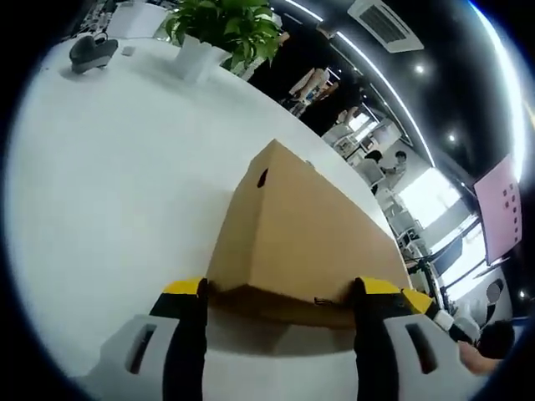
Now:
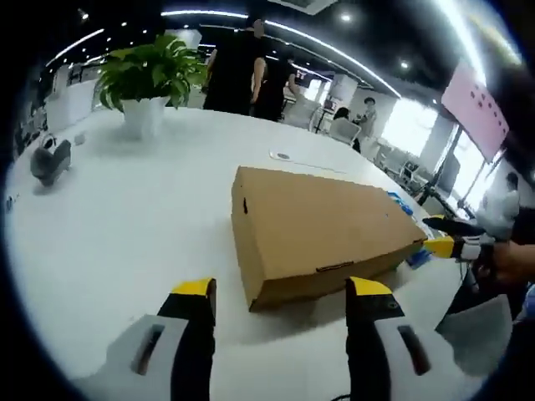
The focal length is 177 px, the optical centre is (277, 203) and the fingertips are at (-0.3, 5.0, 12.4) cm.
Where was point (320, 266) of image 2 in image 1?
[315, 296]
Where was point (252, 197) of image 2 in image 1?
[274, 174]
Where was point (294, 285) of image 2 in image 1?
[275, 303]
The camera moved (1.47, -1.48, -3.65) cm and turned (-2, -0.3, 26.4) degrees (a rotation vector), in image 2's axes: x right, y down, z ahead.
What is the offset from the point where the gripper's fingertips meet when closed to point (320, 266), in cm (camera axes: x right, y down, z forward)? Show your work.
Match in image 1: (315, 296)
Lens distortion: too large to triangulate
Depth by eye ~ 13.3 cm
Right of the camera ~ 3.4 cm
Down from the camera ~ 5.1 cm
Offset = (right, down, depth) - fingertips = (3.4, 5.1, 13.3) - (-0.3, 5.0, 12.4) = (3.7, 0.1, 0.9) cm
Between the fingers? maybe
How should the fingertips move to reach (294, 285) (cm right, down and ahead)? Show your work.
Match in image 1: (275, 303)
Lens distortion: too large to triangulate
Depth by eye ~ 13.5 cm
Right of the camera ~ 1.4 cm
Down from the camera ~ 6.8 cm
Offset = (right, down, depth) - fingertips = (1.4, 6.8, 13.5) - (-0.3, 5.0, 12.4) = (1.7, 1.8, 1.1) cm
Between the fingers? maybe
